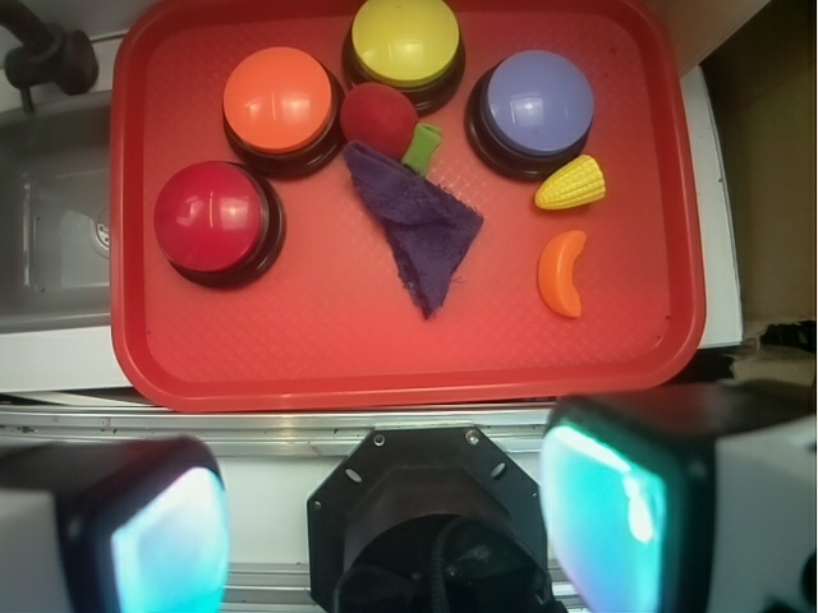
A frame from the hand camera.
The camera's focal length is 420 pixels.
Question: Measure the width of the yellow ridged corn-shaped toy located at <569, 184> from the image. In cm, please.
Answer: About 2.6 cm

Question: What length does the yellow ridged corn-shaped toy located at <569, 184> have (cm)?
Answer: About 4.6 cm

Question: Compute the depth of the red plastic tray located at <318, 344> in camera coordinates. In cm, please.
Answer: About 28.9 cm

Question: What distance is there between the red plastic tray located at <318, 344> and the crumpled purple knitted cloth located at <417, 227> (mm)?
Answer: About 102 mm

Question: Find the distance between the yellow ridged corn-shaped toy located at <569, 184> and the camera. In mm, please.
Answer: About 271 mm

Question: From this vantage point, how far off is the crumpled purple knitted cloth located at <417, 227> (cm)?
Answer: About 27.3 cm

